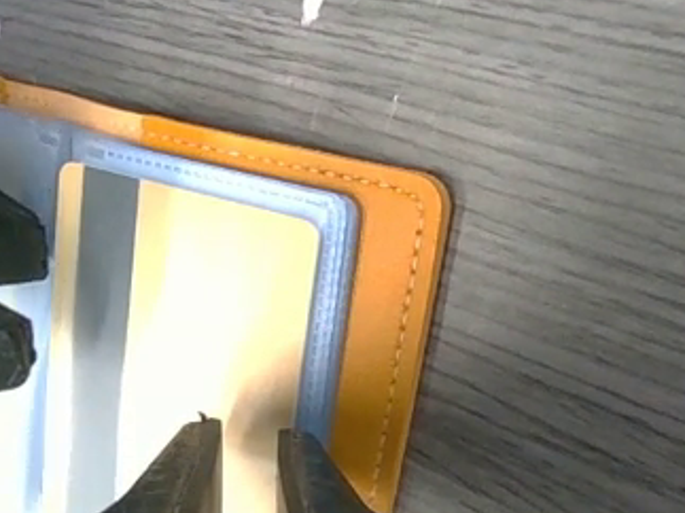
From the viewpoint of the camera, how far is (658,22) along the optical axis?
0.118 m

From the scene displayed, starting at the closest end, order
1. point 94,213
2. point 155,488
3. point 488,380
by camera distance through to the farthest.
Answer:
point 155,488 < point 488,380 < point 94,213

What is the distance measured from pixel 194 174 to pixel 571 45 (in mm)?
65

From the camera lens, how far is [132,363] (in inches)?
6.64

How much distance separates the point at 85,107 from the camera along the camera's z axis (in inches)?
6.80

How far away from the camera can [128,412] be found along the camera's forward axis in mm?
170

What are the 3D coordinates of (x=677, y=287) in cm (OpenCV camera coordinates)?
(4.2, 0.4, 12.0)

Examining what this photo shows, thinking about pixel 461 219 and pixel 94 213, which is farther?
pixel 94 213

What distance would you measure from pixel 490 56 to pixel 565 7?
1.1cm

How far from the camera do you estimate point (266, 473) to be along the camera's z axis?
0.154 meters

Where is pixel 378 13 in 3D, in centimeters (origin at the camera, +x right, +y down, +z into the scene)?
(0.5, -3.5, 13.9)

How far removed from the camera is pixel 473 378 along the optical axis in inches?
5.39

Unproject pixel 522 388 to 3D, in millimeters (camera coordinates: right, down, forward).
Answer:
(25, 19, 133)

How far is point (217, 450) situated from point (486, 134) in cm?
6.2

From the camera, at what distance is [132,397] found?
170mm

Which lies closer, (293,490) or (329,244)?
(293,490)

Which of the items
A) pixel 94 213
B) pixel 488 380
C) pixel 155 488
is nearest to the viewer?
pixel 155 488

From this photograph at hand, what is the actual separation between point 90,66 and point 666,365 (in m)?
0.116

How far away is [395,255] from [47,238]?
0.075 metres

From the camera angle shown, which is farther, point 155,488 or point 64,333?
point 64,333

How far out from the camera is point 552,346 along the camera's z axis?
130mm

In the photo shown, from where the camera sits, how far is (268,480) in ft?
0.506

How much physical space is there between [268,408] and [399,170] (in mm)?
45
